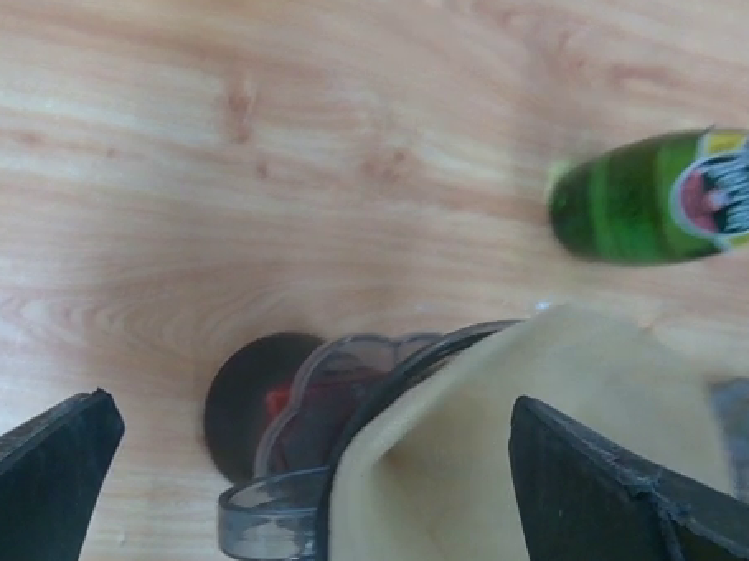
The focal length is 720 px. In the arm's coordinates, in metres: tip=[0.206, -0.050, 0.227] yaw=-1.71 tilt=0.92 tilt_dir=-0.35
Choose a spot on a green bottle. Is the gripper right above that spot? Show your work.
Green bottle: at (721, 195)
Where the gripper would land: (183, 359)
Offset right in the image ≈ 0.222 m
Offset up in the image ≈ 0.079 m
Image right, in the arm's axes = (cos(yaw), sin(yaw)) = (cos(-1.71), sin(-1.71)) = (-0.139, -0.990)
Image up, in the arm's axes = (-sin(yaw), cos(yaw)) = (0.990, -0.139)
Move = offset right × image right + offset up × image up = 0.222 × (-0.139, -0.990) + 0.079 × (0.990, -0.139) = (0.047, -0.231) m
Goal = tip + move = (0.206, -0.050) + (0.047, -0.231) = (0.253, -0.281) m
Distance to move = √(0.047² + (-0.231)²) = 0.236 m
Lined up (within 0.02 m)? 0.236 ≥ 0.02, so no
